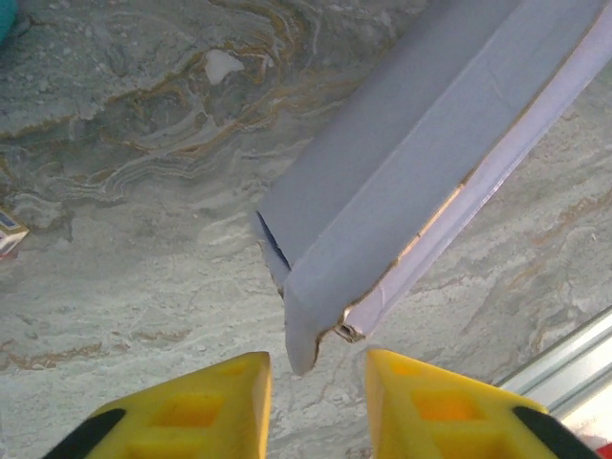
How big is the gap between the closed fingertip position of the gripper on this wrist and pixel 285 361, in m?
0.170

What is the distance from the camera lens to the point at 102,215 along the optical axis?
22.0 cm

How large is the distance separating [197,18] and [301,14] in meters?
0.060

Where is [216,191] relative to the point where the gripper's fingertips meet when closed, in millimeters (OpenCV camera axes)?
(-59, -58, 136)

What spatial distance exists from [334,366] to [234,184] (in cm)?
14.1

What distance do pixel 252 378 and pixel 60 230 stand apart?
0.650ft

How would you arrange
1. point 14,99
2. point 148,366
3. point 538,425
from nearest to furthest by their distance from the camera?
point 538,425 → point 14,99 → point 148,366

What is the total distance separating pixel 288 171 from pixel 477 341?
0.612 ft

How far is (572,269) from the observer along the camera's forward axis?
0.280 m

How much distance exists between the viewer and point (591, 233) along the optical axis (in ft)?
0.912

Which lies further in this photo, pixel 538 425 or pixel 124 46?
pixel 124 46

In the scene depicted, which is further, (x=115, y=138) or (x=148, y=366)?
(x=148, y=366)

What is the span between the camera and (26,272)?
21.7 centimetres

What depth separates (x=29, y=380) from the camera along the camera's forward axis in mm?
227

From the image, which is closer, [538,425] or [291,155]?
[538,425]

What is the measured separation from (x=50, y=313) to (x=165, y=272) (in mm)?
72

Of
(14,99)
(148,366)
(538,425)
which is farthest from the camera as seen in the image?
(148,366)

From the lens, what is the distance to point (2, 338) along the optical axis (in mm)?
221

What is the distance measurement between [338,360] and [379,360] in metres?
0.189

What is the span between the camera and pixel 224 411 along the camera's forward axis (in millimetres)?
64

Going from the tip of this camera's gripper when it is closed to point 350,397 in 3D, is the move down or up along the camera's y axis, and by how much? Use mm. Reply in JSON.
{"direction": "down", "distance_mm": 84}

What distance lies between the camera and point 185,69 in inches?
8.46

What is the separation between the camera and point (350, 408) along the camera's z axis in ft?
0.876

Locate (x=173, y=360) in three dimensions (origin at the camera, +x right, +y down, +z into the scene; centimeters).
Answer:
(-8.8, 8.4, 24.0)

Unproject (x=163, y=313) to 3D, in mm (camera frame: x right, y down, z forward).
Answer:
(-93, 52, 234)

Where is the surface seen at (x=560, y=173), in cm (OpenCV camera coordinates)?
(17.9, -4.0, 26.6)

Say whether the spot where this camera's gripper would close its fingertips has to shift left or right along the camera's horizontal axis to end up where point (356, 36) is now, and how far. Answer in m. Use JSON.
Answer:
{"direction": "right", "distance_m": 0.026}
